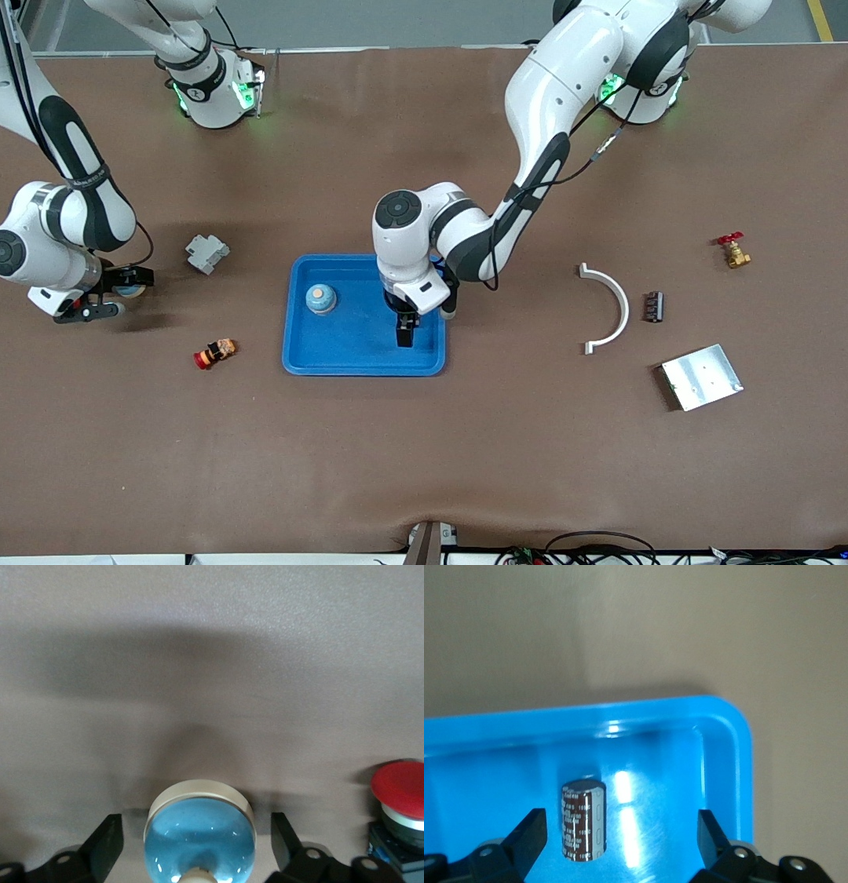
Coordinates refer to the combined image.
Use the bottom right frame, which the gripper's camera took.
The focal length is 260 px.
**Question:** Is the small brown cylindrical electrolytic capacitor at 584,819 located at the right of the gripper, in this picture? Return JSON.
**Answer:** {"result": false}

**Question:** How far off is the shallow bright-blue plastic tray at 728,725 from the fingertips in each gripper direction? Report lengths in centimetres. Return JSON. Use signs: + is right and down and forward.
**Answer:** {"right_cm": 7.2, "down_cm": -6.2, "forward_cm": 1.5}

